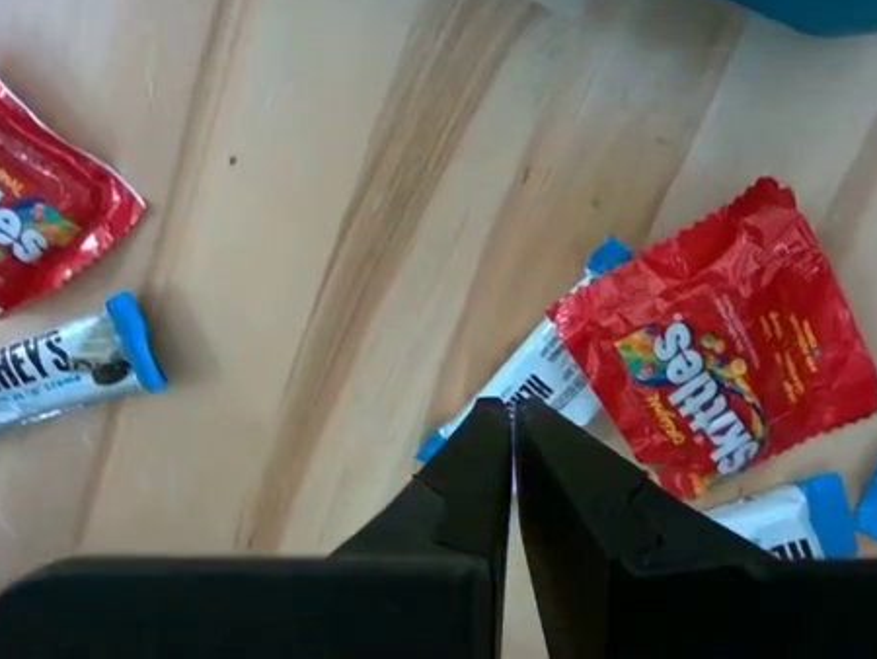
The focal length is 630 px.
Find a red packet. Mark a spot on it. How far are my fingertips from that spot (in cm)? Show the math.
Where the fingertips would meet: pixel (512, 424), depth: about 11.0 cm
Red packet: pixel (720, 340), depth: about 17.5 cm
Forward = object depth - fingertip depth = 17.5 - 11.0 = 6.5 cm
Right of the fingertips: about 6.4 cm
Down from the fingertips: about -1.2 cm
Distance = sqrt(forward^2 + right^2 + down^2) = sqrt(6.5^2 + 6.4^2 + (-1.2)^2) = 9.2 cm
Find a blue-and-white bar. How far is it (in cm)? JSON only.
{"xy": [531, 379], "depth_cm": 18.9}
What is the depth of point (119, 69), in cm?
19.1
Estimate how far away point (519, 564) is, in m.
0.22
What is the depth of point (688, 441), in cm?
18.6
